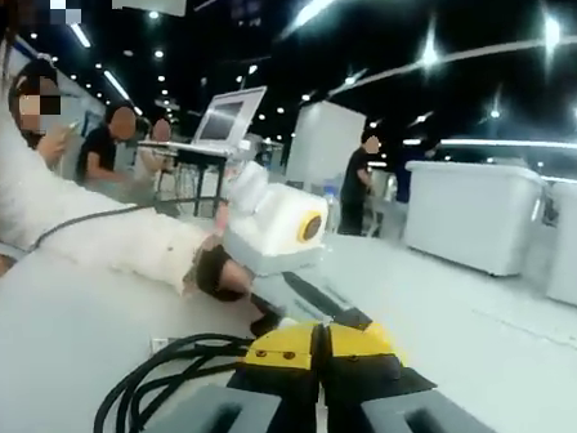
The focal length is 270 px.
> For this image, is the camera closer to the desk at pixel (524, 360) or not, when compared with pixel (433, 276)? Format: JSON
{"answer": true}
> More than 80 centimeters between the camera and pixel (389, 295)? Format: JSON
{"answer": false}
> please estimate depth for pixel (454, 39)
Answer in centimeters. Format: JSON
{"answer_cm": 223.7}
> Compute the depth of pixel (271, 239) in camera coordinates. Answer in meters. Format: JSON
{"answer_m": 0.199}
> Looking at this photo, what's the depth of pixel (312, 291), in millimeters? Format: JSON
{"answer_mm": 224}
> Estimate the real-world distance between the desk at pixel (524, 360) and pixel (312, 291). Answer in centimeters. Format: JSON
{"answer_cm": 24.0}
